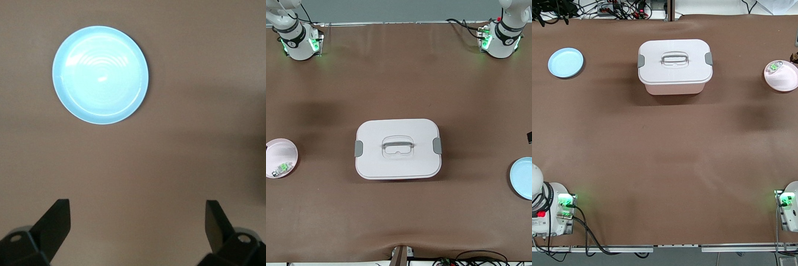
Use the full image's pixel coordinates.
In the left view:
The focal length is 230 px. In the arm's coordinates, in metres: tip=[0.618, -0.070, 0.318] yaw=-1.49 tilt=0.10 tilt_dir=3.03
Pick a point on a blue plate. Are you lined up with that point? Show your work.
Blue plate: at (101, 74)
Where the gripper would land: (149, 126)
Gap right in the picture ≈ -0.094 m
Gap up in the picture ≈ 0.109 m
Picture right, in the arm's axes = (cos(yaw), sin(yaw)) = (cos(-1.49), sin(-1.49)) = (0.081, -0.997)
Picture up, in the arm's axes = (-sin(yaw), cos(yaw)) = (0.997, 0.081)
Move = gap right × picture right + gap up × picture up = -0.094 × (0.081, -0.997) + 0.109 × (0.997, 0.081) = (0.101, 0.103) m
Target = tip + move = (0.618, -0.070) + (0.101, 0.103) = (0.719, 0.033) m
Length of the move = √(0.101² + 0.103²) = 0.144 m
Lined up (within 0.02 m)? 0.144 ≥ 0.02, so no
